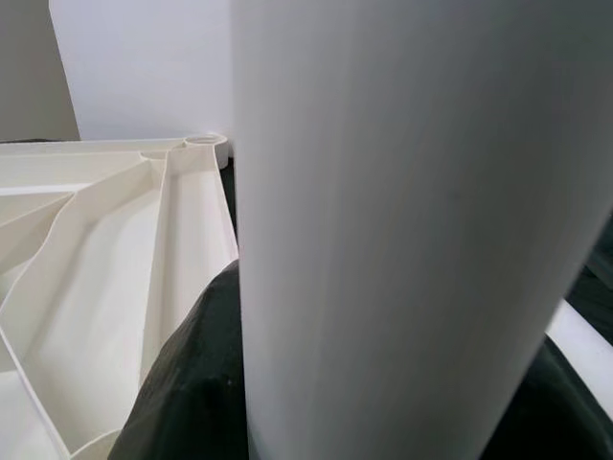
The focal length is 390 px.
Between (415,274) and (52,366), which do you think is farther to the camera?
(52,366)

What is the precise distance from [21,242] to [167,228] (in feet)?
0.34

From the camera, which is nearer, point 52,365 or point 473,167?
point 473,167

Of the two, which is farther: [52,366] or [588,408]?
[52,366]

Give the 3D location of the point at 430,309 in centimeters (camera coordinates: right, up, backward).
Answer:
(1.7, -1.1, -5.2)

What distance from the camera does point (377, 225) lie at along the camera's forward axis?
0.05 meters

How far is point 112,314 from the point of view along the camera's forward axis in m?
0.23

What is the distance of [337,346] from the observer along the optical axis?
0.06 m

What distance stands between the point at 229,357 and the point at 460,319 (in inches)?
1.38

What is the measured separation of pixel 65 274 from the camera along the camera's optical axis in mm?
255

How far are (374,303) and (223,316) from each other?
0.090 feet

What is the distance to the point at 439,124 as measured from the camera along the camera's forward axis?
0.04 m

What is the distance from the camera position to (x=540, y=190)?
1.84 inches

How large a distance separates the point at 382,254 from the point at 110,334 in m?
0.21

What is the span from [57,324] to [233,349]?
0.20 meters

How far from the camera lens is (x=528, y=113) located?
43 mm

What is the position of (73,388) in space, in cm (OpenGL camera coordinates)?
(-10.7, -7.5, -17.8)

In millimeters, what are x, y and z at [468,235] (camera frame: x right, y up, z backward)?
(21, -1, -48)

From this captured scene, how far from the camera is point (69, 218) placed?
1.088ft

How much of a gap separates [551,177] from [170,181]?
1.401 feet

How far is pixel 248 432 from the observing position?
6.2cm
